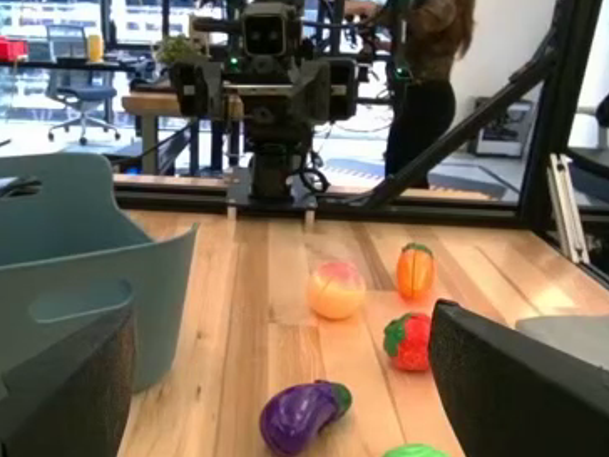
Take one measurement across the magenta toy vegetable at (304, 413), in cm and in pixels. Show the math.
True size ≈ 3.2 cm
Edges: (284, 390), (319, 431)
Apparent size = √((319 - 284)² + (431 - 390)²) = 54 px
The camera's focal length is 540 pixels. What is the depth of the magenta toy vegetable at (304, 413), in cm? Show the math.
Distance from the camera = focal length × true size / apparent size = 540 × 3.2 / 54 = 32.0 cm
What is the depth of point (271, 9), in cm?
56.1
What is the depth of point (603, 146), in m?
2.906
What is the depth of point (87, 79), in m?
4.237
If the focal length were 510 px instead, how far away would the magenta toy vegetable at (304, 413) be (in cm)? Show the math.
Distance from the camera = focal length × true size / apparent size = 510 × 3.2 / 54 = 30.2 cm
